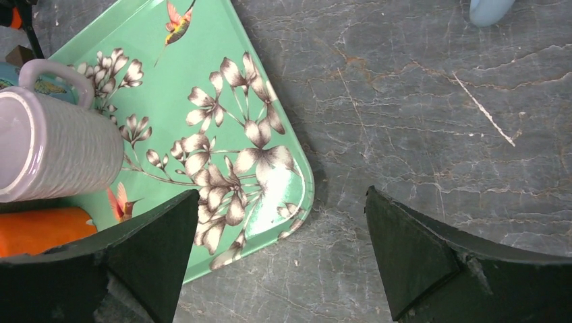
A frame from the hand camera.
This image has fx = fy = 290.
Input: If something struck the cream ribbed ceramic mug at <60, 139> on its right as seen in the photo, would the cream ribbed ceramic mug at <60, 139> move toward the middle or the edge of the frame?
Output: The edge
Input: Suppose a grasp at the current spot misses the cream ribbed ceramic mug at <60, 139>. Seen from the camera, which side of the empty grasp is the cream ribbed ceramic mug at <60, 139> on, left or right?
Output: Left
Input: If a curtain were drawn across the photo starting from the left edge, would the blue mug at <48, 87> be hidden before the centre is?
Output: Yes
